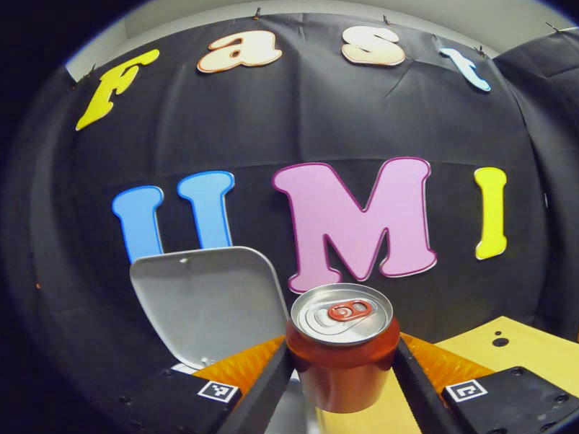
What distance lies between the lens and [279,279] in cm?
49.1

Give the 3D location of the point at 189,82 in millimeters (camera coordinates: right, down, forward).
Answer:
(-285, -389, 461)

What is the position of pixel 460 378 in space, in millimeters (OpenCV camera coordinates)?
(68, 80, 54)

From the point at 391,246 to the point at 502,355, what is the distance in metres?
0.529

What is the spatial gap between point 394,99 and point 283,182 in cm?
35.2

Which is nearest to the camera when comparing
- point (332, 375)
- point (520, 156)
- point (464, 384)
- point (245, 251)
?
point (464, 384)

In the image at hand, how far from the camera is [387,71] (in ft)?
1.466

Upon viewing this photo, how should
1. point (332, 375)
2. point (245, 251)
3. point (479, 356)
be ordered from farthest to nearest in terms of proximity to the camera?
point (479, 356) → point (245, 251) → point (332, 375)

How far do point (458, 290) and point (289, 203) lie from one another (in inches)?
20.95

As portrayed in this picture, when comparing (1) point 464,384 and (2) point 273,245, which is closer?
(1) point 464,384

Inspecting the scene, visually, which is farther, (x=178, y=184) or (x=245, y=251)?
(x=178, y=184)

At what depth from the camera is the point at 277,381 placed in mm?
91

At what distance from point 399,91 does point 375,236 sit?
416mm

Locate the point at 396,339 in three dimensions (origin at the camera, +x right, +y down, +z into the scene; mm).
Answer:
(53, 75, 96)

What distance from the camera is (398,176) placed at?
455 mm

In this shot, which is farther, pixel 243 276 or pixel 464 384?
pixel 243 276

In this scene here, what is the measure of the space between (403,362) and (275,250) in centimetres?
40.7

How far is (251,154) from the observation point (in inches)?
18.52

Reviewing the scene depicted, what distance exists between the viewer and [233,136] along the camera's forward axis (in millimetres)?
468

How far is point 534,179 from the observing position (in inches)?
17.36

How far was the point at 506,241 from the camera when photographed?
465 millimetres

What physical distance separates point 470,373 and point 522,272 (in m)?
0.841

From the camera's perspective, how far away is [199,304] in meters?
0.235
